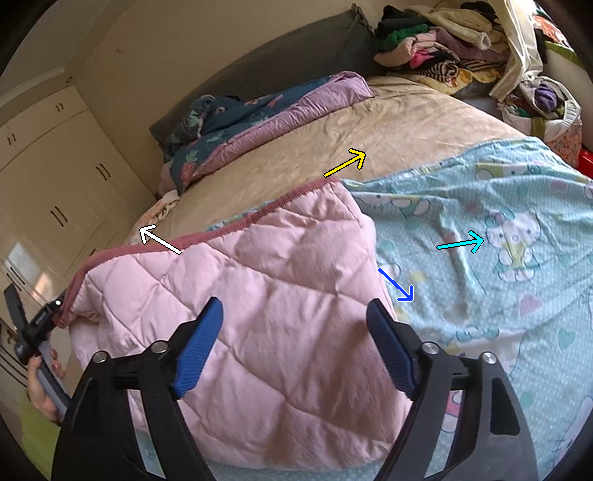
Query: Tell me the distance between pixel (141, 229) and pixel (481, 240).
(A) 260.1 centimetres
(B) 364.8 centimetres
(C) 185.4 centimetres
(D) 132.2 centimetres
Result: D
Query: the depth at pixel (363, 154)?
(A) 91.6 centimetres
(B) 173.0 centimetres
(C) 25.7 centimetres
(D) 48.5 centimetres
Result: D
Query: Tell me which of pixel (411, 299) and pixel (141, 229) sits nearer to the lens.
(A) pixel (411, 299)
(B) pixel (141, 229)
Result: A
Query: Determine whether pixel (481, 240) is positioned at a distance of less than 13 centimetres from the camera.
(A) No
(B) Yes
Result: A
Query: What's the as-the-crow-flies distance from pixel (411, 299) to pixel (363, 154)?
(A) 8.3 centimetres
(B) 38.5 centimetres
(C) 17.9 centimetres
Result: B
